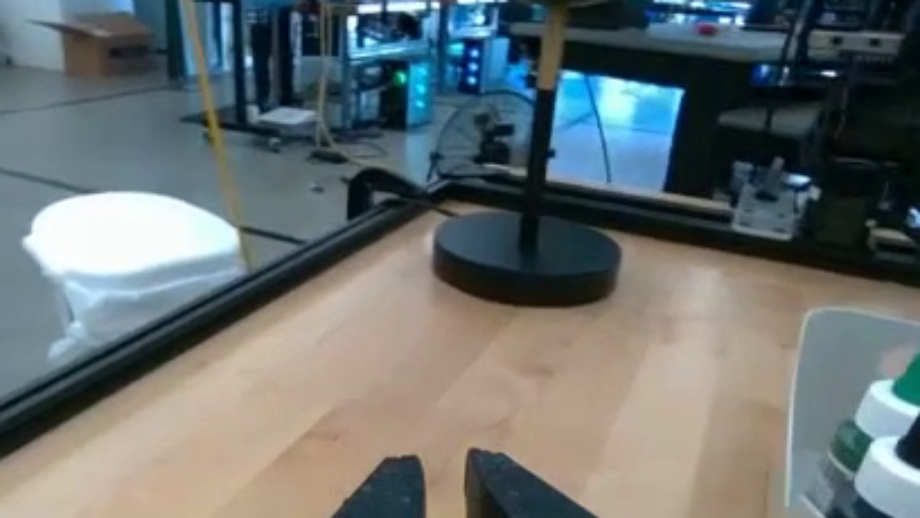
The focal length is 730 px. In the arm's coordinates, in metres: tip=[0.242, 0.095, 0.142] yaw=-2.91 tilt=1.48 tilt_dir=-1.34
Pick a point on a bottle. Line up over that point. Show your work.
Bottle: at (903, 505)
Spot straight below the gripper: below the picture
Offset right in the picture ~ 0.150 m
Offset up in the picture ~ 0.083 m
Picture right, in the arm's axes = (cos(yaw), sin(yaw)) = (cos(-2.91), sin(-2.91)) = (-0.973, -0.230)
Picture up, in the arm's axes = (-sin(yaw), cos(yaw)) = (0.230, -0.973)
Move = offset right * picture right + offset up * picture up = 0.150 * (-0.973, -0.230) + 0.083 * (0.230, -0.973) = (-0.127, -0.115) m
New position = tip + move = (0.242, 0.095) + (-0.127, -0.115) = (0.115, -0.020) m
Length of the move = sqrt((-0.127)**2 + (-0.115)**2) = 0.171 m
Lined up already (within 0.02 m)? 0.171 >= 0.02, so no
